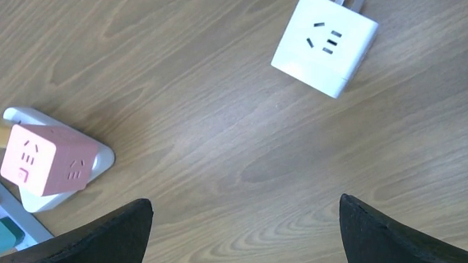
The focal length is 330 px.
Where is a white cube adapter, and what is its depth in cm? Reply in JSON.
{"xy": [324, 42], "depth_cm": 23.3}
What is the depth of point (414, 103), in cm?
28.0
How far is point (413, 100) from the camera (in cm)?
27.9
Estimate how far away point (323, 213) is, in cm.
33.2
